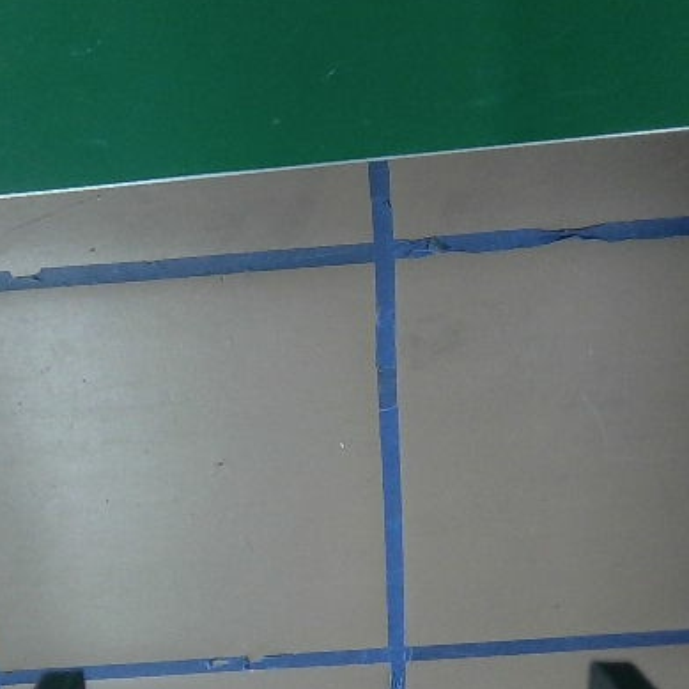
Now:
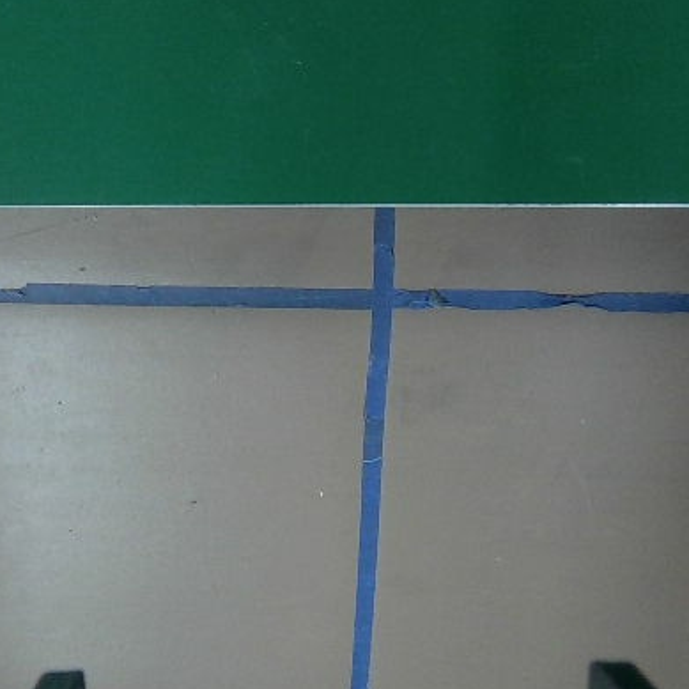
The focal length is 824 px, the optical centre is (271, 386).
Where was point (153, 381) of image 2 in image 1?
[170, 352]
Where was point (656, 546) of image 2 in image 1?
[673, 467]
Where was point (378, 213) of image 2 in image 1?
[371, 167]
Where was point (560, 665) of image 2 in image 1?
[589, 590]
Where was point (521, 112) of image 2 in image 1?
[499, 54]
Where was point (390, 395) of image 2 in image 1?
[400, 344]
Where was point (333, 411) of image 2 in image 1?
[346, 365]
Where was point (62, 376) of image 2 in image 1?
[84, 354]
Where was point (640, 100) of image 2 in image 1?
[615, 30]
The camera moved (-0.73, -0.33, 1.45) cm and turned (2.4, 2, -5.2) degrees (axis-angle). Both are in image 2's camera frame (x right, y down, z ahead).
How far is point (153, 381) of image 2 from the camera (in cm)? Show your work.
Same point in image 1: (170, 352)
Lens distortion: small
Without the rotation = (170, 352) rotated by (-2.4, -2, 5.2) degrees = (143, 376)
Shift in x = 143 − 153 = -10 px
Pixels from centre = 143 − 271 = -128 px
Depth = (focal length × move right − pixels from centre × move ahead) ÷ shift = (824 × (-0.73) − (-128) × 1.45) ÷ (-10) = (-601.52 − (-185.6)) ÷ (-10) = -415.92 ÷ (-10) = 41.6 cm
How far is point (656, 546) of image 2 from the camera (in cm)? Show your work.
Same point in image 1: (673, 467)
Lens distortion: small
Without the rotation = (673, 467) rotated by (-2.4, -2, 5.2) degrees = (630, 535)
Shift in x = 630 − 656 = -26 px
Pixels from centre = 630 − 271 = 359 px
Depth = (focal length × move right − pixels from centre × move ahead) ÷ shift = (824 × (-0.73) − 359 × 1.45) ÷ (-26) = (-601.52 − 520.55) ÷ (-26) = -1122.07 ÷ (-26) = 43.2 cm
